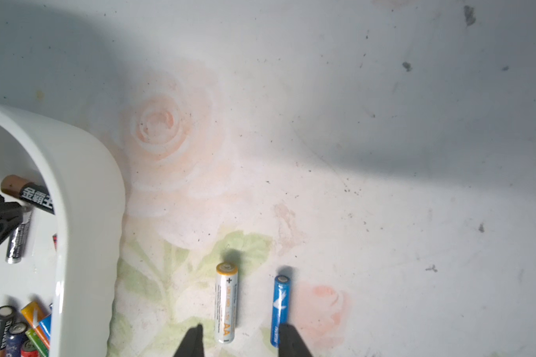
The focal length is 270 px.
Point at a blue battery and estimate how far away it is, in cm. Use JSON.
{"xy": [280, 309], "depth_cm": 16.8}
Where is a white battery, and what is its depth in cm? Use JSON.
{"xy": [227, 300], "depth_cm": 17.0}
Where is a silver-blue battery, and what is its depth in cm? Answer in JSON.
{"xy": [19, 239], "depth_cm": 20.7}
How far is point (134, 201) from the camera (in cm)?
18.4
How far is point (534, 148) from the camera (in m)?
0.135
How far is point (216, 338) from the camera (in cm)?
17.7
